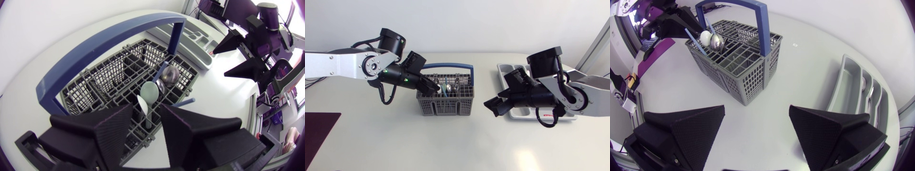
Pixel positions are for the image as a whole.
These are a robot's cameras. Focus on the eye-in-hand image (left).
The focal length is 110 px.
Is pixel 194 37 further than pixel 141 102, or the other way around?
pixel 194 37

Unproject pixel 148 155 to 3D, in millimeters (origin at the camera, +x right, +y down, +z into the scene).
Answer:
(1, 176, 196)

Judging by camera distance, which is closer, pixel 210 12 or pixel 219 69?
pixel 219 69

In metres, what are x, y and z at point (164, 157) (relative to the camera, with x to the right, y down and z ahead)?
(0.039, 0.186, 0.196)

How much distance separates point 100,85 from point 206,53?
1.343 ft

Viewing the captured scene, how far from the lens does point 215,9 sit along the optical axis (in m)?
0.891

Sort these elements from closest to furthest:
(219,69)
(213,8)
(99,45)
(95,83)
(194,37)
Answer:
(99,45), (95,83), (219,69), (194,37), (213,8)

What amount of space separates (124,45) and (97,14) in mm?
315

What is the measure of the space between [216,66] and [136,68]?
0.396 metres

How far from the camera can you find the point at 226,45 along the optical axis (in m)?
0.205

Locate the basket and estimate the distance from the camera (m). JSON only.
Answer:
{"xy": [90, 83], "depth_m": 0.155}

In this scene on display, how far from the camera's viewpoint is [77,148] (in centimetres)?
3.0

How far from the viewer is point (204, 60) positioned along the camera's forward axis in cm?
40.6

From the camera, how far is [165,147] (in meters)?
0.211

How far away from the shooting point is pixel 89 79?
0.155 metres

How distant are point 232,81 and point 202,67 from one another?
0.185 m

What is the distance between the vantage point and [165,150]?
0.681 ft

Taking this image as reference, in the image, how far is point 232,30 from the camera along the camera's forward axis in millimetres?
193
